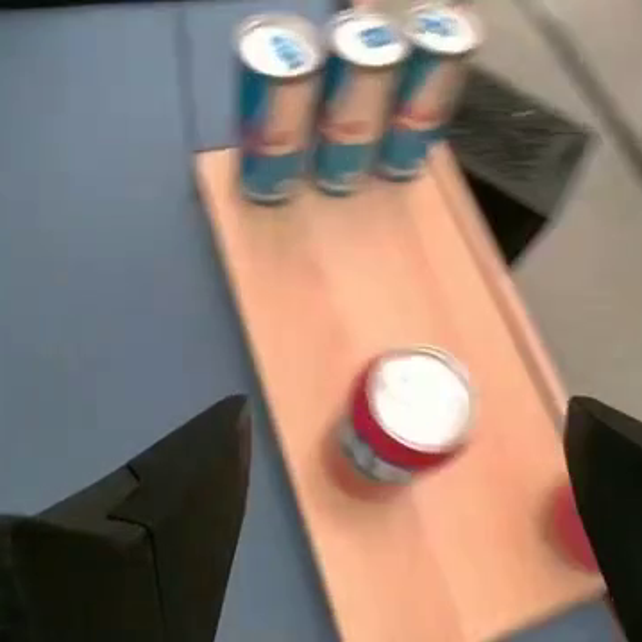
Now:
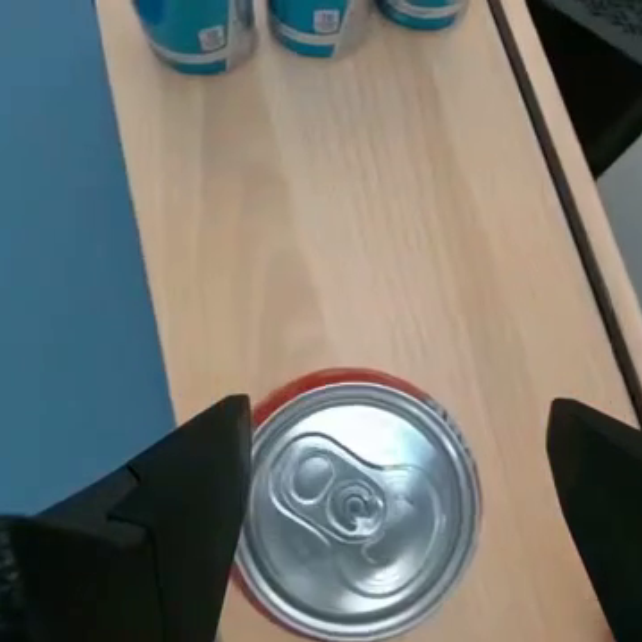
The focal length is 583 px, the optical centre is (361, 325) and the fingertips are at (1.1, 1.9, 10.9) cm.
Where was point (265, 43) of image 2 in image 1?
[307, 189]
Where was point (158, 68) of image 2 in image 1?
[245, 203]
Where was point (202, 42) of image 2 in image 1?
[274, 187]
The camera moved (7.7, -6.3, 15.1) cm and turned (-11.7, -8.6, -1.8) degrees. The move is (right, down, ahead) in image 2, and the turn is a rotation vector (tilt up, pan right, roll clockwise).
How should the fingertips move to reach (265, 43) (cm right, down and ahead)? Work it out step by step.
Same point in image 1: (307, 189)
Lens distortion: small
Without the rotation = (307, 189) rotated by (11.7, 8.6, 1.8) degrees = (401, 55)
Shift in x = 401 − 265 = 136 px
Pixels from centre = 401 − 361 = 40 px
Depth = (focal length × move right − pixels from centre × move ahead) / shift = (583 × 7.7 − 40 × 15.1) / 136 = (4489.1 − 604) / 136 = 3885.1 / 136 = 28.6 cm
Right of the camera = (x − centre x) × depth / focal length = (265 − 361) × 28.6 / 583 = -4.7 cm
Down from the camera = (y − centre y) × depth / focal length = (43 − 325) × 28.6 / 583 = -13.8 cm
Offset = (right, down, depth) − fingertips = (-4.7, -13.8, 28.6) − (1.1, 1.9, 10.9) = (-5.8, -15.7, 17.7) cm
If I closed now, would that point be between the fingertips? no
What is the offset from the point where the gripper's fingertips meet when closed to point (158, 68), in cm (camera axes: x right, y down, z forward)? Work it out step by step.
Same point in image 1: (245, 203)
Lens distortion: small
Without the rotation = (245, 203) rotated by (11.7, 8.6, 1.8) degrees = (336, 72)
Shift in x = 336 − 158 = 178 px
Pixels from centre = 336 − 361 = -25 px
Depth = (focal length × move right − pixels from centre × move ahead) / shift = (583 × 7.7 − (-25) × 15.1) / 178 = (4489.1 − (-377.5)) / 178 = 4866.6 / 178 = 27.3 cm
Right of the camera ≈ -9.7 cm
Down from the camera ≈ -12.2 cm
Offset = (right, down, depth) − fingertips = (-9.7, -12.2, 27.3) − (1.1, 1.9, 10.9) = (-10.8, -14.1, 16.4) cm
If I closed now, would that point be between the fingertips? no
